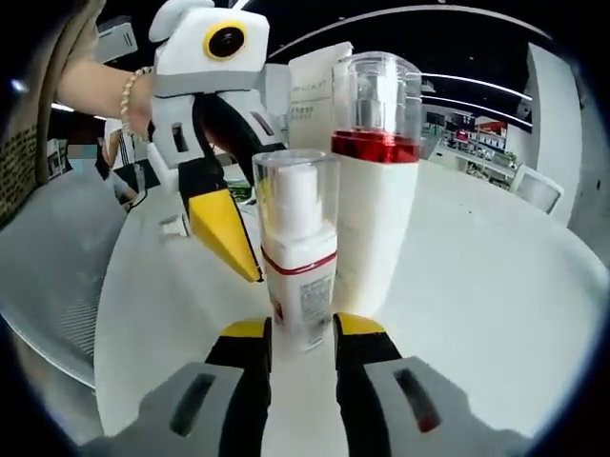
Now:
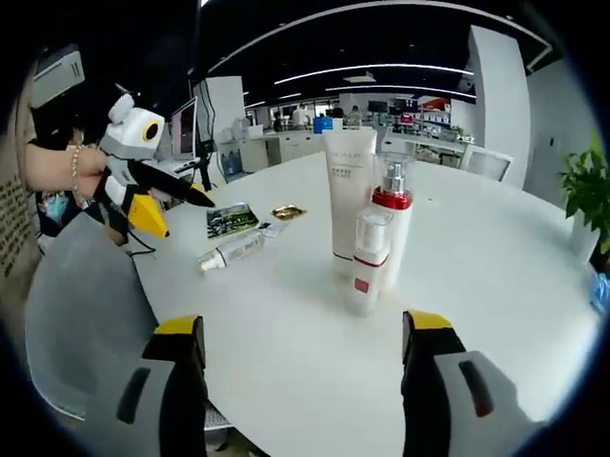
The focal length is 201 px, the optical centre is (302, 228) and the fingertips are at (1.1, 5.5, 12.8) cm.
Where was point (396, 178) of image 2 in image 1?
[371, 100]
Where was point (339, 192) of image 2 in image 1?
[298, 144]
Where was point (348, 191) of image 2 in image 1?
[308, 141]
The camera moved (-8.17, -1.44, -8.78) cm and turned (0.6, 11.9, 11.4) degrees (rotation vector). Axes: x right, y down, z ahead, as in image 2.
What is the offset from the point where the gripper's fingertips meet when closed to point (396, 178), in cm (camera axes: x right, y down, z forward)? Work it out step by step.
Match in image 1: (371, 100)
Lens distortion: large, but it has little effect on this depth
With the camera's turn undone = (371, 100) rotated by (-0.6, -11.9, -11.4) degrees = (302, 101)
Parallax in x = 302 - 396 = -94 px
Pixels from centre = 302 - 302 = 0 px
Depth = (focal length · move right - pixels from centre · move ahead) / parallax = (201 · (-8.17) - 0 · (-8.78)) / (-94) = (-1642.17 - 0) / (-94) = -1642.17 / (-94) = 17.5 cm
Right of the camera ≈ 9.0 cm
Down from the camera ≈ -4.8 cm
From the fingertips = (right, down, depth) - fingertips = (9.0, -4.8, 17.5) - (1.1, 5.5, 12.8) = (7.9, -10.3, 4.7) cm
Would the fingertips close on that exact spot? no
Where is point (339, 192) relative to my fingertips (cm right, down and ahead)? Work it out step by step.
Match in image 1: (298, 144)
Lens distortion: small
With the camera's turn undone = (298, 144) rotated by (-0.6, -11.9, -11.4) degrees = (239, 150)
Parallax in x = 239 - 339 = -100 px
Pixels from centre = 239 - 302 = -63 px
Depth = (focal length · move right - pixels from centre · move ahead) / parallax = (201 · (-8.17) - (-63) · (-8.78)) / (-100) = (-1642.17 - 553.14) / (-100) = -2195.31 / (-100) = 22.0 cm
Right of the camera = (x - centre x) · depth / focal length = (339 - 302) · 22.0 / 201 = 4.0 cm
Down from the camera = (y - centre y) · depth / focal length = (192 - 228) · 22.0 / 201 = -3.9 cm
From the fingertips = (right, down, depth) - fingertips = (4.0, -3.9, 22.0) - (1.1, 5.5, 12.8) = (2.9, -9.4, 9.2) cm
Would the fingertips close on that exact spot? no
